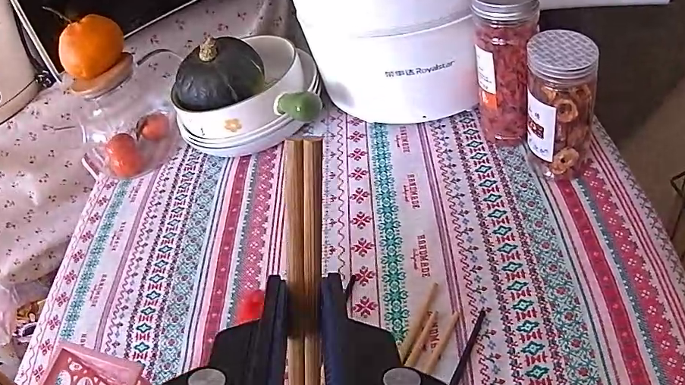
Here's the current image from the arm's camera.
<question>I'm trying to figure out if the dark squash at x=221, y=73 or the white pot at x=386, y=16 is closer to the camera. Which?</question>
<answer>the white pot</answer>
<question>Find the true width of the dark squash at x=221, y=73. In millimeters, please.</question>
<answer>97 mm</answer>
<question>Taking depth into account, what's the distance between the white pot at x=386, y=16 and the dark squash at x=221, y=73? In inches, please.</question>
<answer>7.4 in</answer>
